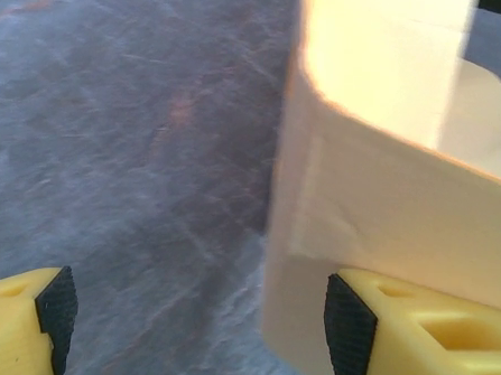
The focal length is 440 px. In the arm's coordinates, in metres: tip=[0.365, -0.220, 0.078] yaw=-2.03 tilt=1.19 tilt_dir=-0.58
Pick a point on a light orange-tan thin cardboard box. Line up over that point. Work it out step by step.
Light orange-tan thin cardboard box: pixel (408, 178)
Going straight down, the gripper lands at: (144, 363)
Error right in the image ≈ 0.023 m
Error up in the image ≈ 0.005 m
Image right, in the arm's axes = (cos(yaw), sin(yaw)) = (cos(-2.03), sin(-2.03)) = (-0.443, -0.896)
Image up, in the arm's axes = (-sin(yaw), cos(yaw)) = (0.896, -0.443)
Move = error right × image right + error up × image up = 0.023 × (-0.443, -0.896) + 0.005 × (0.896, -0.443) = (-0.006, -0.023) m
New position = tip + move = (0.365, -0.220) + (-0.006, -0.023) = (0.359, -0.243) m
Distance to move = √((-0.006)² + (-0.023)²) = 0.024 m
Lined up to begin with (within 0.02 m)? 0.024 ≥ 0.02, so no
